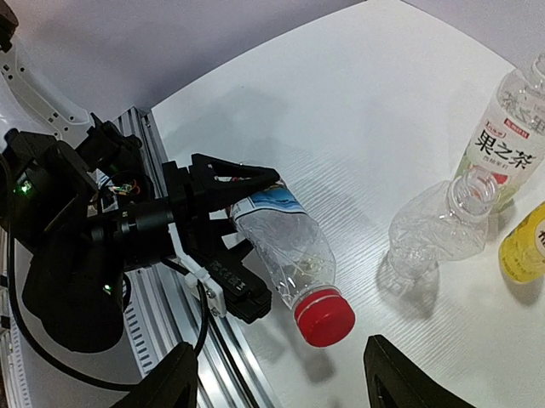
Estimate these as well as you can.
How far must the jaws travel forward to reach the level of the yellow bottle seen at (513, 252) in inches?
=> 5.4 inches.
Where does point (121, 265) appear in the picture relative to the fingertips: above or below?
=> Above.
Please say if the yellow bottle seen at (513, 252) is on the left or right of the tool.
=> Right.
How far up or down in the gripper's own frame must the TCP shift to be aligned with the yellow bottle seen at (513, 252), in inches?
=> 2.9 inches down.
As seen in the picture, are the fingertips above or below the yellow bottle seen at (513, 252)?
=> Below.
